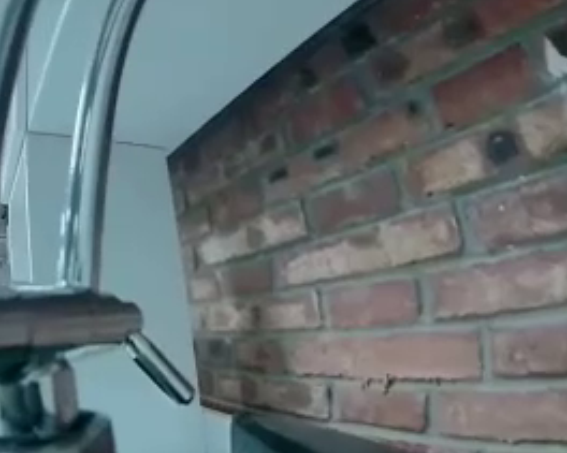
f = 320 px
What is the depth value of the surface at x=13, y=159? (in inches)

It's about 14.9in away.

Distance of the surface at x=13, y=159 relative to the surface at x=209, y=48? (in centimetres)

Somewhere around 34.3cm.

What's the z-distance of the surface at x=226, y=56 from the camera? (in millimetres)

Maybe 352mm.

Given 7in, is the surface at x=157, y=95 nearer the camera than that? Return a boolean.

False

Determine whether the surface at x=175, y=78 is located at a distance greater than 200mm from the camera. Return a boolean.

True

